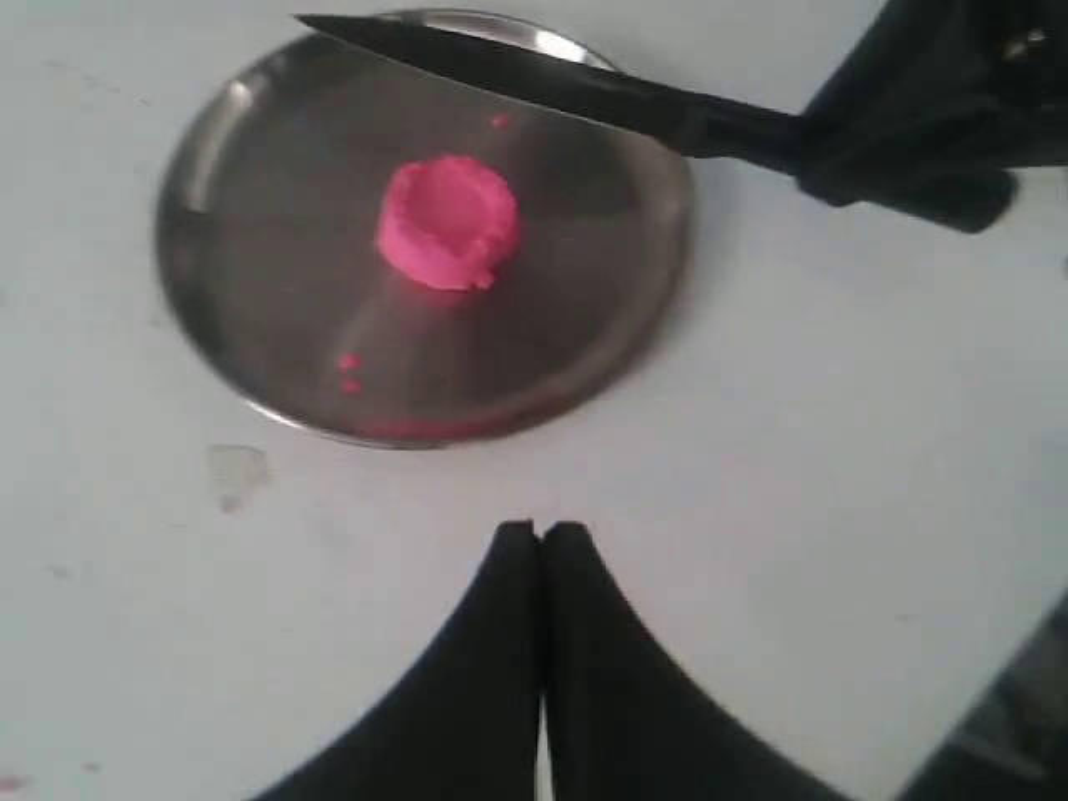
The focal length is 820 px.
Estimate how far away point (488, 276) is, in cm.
40.1
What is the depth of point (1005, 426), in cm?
38.7
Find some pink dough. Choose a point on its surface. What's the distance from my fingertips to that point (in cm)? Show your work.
Where the fingertips would meet: at (543, 581), depth ≈ 12.0 cm
Pink dough: at (451, 212), depth ≈ 39.7 cm
Forward = object depth − fingertip depth = 39.7 − 12.0 = 27.7 cm
Right of the fingertips ≈ -4.1 cm
Down from the fingertips ≈ -10.4 cm
Total distance = √(forward² + right² + down²) = √(27.7² + (-4.1)² + (-10.4)²) = 29.9 cm
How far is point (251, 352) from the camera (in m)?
0.374
